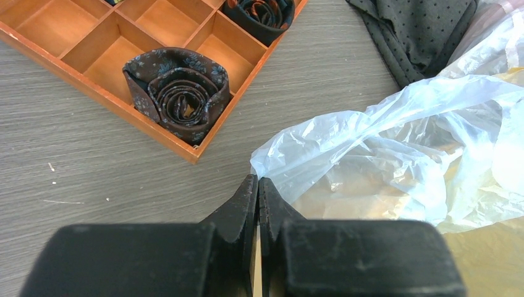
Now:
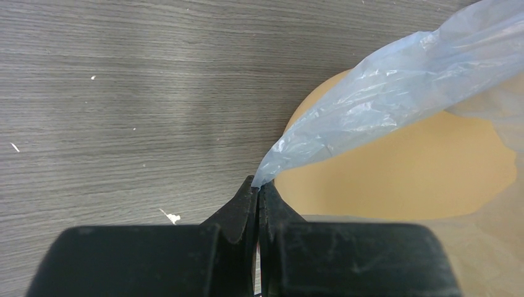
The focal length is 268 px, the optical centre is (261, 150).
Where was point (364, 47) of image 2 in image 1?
hidden
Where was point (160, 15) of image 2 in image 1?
[136, 212]
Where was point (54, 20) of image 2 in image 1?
hidden
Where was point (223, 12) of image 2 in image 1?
[179, 195]
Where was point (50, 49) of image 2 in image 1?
hidden
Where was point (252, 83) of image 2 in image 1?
hidden
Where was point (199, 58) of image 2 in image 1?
hidden
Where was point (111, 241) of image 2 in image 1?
on the gripper
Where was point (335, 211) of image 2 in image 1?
out of view
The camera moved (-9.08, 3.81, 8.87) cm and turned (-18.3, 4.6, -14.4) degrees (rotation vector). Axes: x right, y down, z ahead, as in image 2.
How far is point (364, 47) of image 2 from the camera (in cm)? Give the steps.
In image 1: hidden, so can't triangulate
Depth by eye ≈ 28.6 cm
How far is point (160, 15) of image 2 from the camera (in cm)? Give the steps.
In image 1: (136, 212)
Lens distortion: small
Without the rotation = (136, 212) rotated by (18.3, -4.6, 14.4) degrees = (108, 90)
Parallax in y = 90 − 15 = 75 px
Pixels from centre = 90 − 150 = -60 px
Depth = (focal length × move down − pixels from centre × move ahead) ÷ parallax = (268 × 3.81 − (-60) × 8.87) ÷ 75 = (1021.08 − (-532.2)) ÷ 75 = 1553.28 ÷ 75 = 20.7 cm
